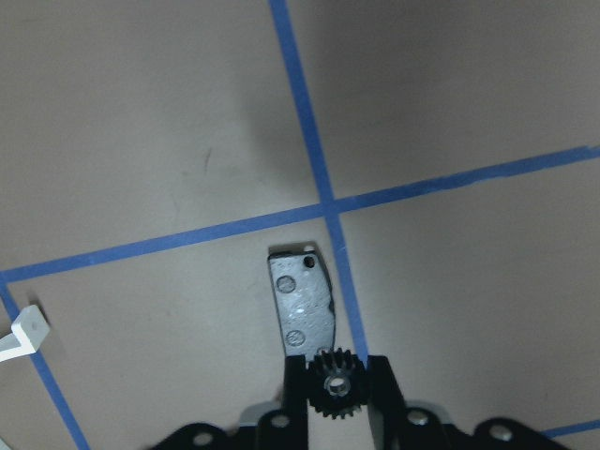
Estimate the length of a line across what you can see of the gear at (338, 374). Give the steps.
Real size ≈ 2.2 cm
Edge pixels: (338, 350), (338, 415)
Apparent size = 415 − 350 = 65 px
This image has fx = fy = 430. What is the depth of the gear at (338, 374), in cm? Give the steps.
Distance = focal length × real size / apparent size = 430 × 2.2 / 65 = 14.6 cm
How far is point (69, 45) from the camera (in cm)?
25.1
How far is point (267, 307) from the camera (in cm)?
31.3
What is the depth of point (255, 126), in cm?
27.1
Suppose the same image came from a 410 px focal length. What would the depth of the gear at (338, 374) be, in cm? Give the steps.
Distance = focal length × real size / apparent size = 410 × 2.2 / 65 = 13.9 cm
